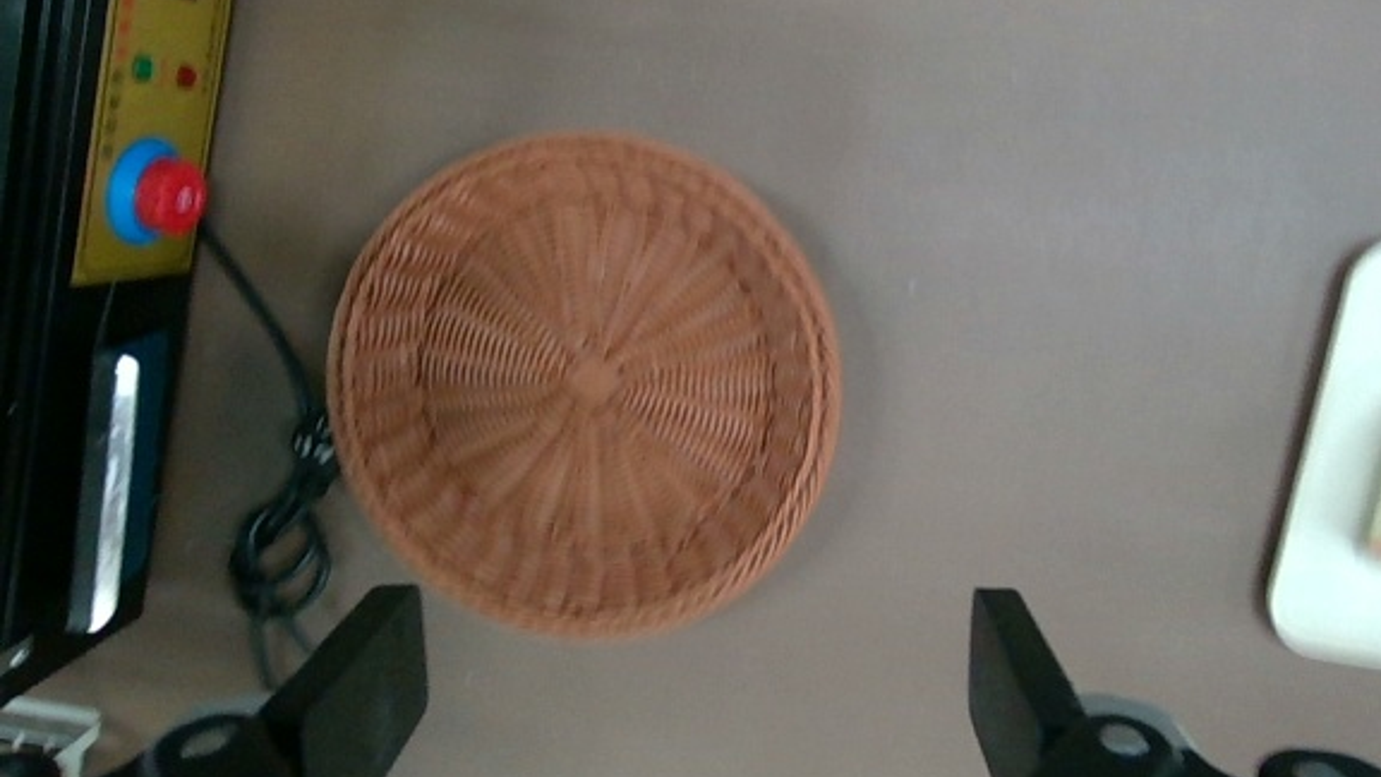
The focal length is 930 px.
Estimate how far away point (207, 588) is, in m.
0.602
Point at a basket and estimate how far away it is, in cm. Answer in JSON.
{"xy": [583, 384], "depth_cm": 56.9}
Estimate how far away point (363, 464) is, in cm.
53.6
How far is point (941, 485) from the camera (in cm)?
59.1
